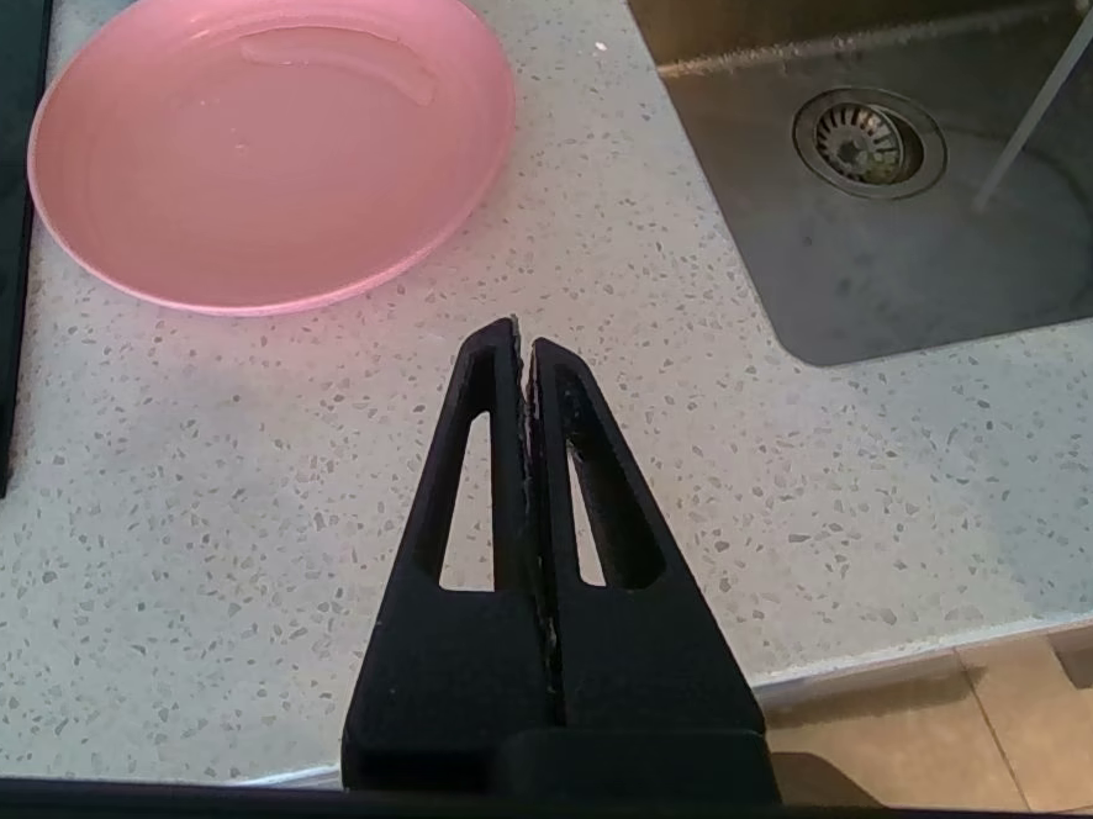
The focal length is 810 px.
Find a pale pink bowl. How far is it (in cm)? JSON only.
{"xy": [274, 126], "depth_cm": 36.0}
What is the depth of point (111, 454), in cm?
28.2
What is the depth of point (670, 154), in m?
0.336
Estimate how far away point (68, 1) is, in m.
0.407
